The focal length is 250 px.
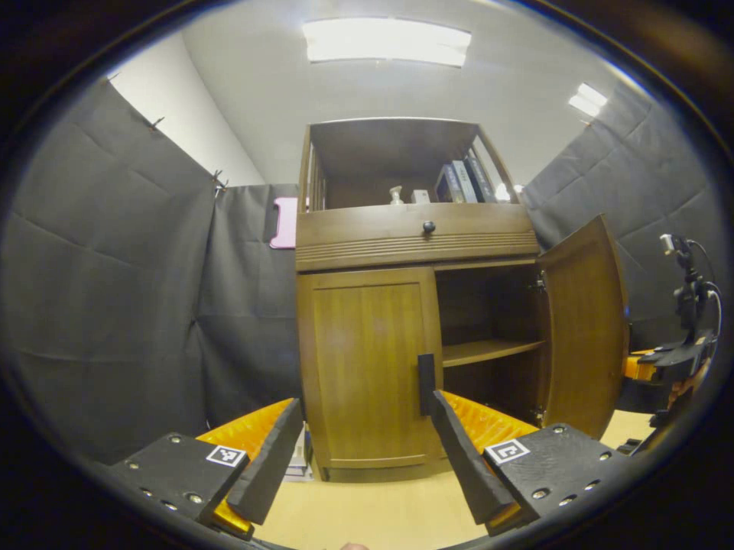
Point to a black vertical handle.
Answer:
(426, 383)

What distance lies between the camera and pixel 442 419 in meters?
0.110

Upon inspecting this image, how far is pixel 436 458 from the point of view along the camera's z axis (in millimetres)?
344

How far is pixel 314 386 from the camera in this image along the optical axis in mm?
368

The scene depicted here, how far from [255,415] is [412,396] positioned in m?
0.340

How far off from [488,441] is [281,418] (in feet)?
0.345

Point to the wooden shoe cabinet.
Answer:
[409,237]

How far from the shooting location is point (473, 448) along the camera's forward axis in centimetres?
6.9

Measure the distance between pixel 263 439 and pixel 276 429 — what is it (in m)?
0.011

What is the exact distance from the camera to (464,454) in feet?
0.223

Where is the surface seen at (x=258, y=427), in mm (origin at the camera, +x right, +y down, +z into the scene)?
(-55, 87, 92)

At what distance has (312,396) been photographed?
363mm

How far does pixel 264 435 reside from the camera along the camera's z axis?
0.087 metres

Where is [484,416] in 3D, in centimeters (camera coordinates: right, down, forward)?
(6.1, 8.2, 9.5)

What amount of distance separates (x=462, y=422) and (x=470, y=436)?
14 mm

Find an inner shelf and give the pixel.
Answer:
(485,350)

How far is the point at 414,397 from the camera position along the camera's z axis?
1.220ft
